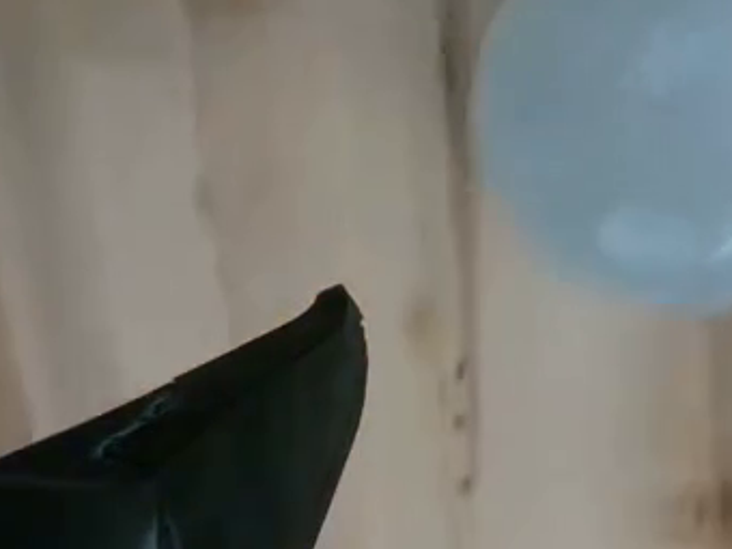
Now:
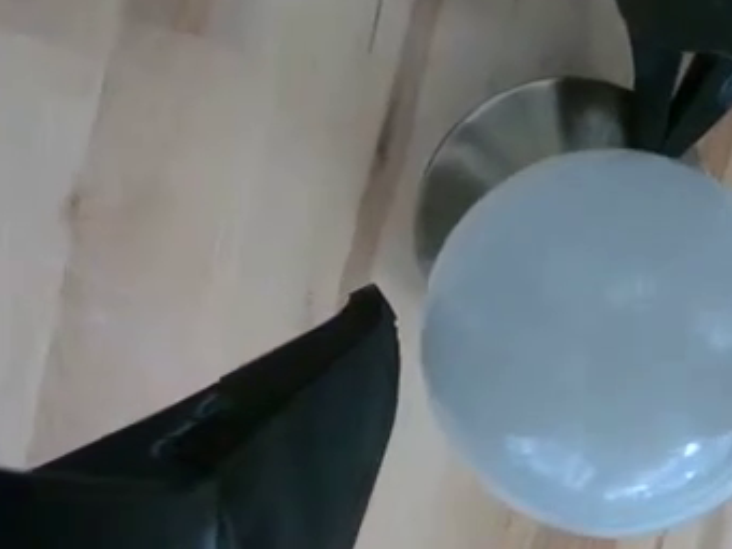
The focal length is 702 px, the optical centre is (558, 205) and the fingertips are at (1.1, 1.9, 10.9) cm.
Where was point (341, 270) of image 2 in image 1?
[445, 198]
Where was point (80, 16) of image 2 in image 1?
[154, 28]
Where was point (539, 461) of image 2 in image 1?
[625, 249]
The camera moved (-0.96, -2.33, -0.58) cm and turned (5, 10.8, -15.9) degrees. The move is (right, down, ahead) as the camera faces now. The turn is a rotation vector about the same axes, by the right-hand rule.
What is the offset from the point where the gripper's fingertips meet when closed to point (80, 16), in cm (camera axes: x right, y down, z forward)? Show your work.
Match in image 1: (154, 28)
Lens distortion: small
Without the rotation = (154, 28) rotated by (-5, -10.8, 15.9) degrees = (37, -60)
Disparity in y = -60 - 16 = -76 px
Pixels from centre = -60 - 205 = -265 px
Depth = (focal length * move down - pixels from centre * move ahead) / disparity = (702 * (-2.33) - (-265) * (-0.58)) / (-76) = (-1635.66 - 153.7) / (-76) = -1789.36 / (-76) = 23.5 cm
Right of the camera ~ -16.2 cm
Down from the camera ~ -6.5 cm
Offset = (right, down, depth) - fingertips = (-16.2, -6.5, 23.5) - (1.1, 1.9, 10.9) = (-17.3, -8.4, 12.6) cm
If I closed now, would that point be between the fingertips? no
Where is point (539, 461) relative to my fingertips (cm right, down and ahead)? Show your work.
Match in image 1: (625, 249)
Lens distortion: small
Without the rotation = (625, 249) rotated by (-5, -10.8, 15.9) degrees = (471, 309)
Disparity in y = 309 - 461 = -152 px
Pixels from centre = 309 - 205 = 104 px
Depth = (focal length * move down - pixels from centre * move ahead) / disparity = (702 * (-2.33) - 104 * (-0.58)) / (-152) = (-1635.66 - (-60.32)) / (-152) = -1575.34 / (-152) = 10.4 cm
Right of the camera = (x - centre x) * depth / focal length = (539 - 558) * 10.4 / 702 = -0.3 cm
Down from the camera = (y - centre y) * depth / focal length = (461 - 205) * 10.4 / 702 = 3.8 cm
Offset = (right, down, depth) - fingertips = (-0.3, 3.8, 10.4) - (1.1, 1.9, 10.9) = (-1.4, 1.9, -0.5) cm
If I closed now, would that point be between the fingertips? maybe
